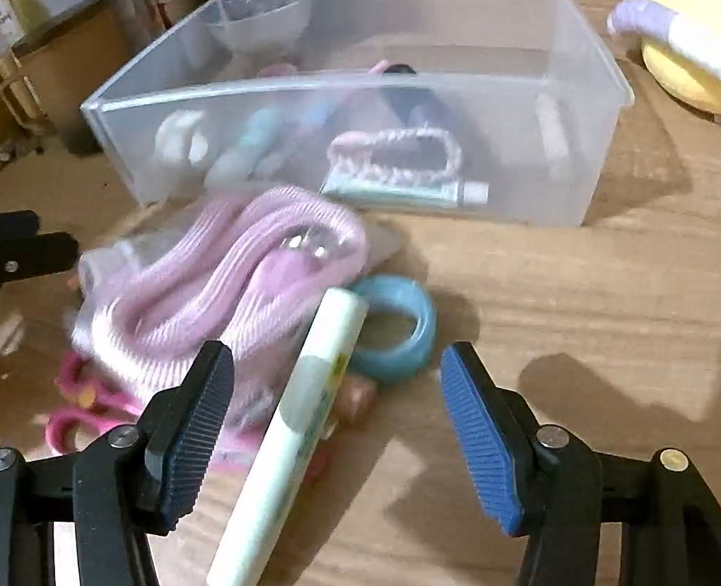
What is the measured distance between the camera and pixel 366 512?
133 mm

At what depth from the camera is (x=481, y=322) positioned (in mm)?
170

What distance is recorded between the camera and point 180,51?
9.53 inches

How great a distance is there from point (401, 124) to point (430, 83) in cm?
2.4

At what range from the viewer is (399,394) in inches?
6.19

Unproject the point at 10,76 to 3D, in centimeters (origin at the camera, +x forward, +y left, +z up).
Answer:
(24.4, 29.4, 17.3)

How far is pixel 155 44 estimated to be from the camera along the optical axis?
0.22 metres

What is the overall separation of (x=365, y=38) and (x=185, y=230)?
0.673ft

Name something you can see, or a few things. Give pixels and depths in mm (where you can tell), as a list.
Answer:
- clear plastic bin [531, 57]
- blue ring [399, 320]
- pale tube [294, 424]: 128 mm
- pink coiled cable [230, 268]

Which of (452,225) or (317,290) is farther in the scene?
(452,225)

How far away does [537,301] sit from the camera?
0.562 ft

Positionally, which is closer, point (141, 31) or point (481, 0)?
point (481, 0)

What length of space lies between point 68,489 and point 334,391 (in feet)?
0.28

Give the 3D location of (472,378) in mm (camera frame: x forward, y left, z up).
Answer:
(99, -26, -20)

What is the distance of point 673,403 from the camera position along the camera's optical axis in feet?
0.44

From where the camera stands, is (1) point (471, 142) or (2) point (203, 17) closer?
(1) point (471, 142)

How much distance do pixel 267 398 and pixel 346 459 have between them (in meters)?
0.04

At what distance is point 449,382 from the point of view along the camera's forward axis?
0.369 ft
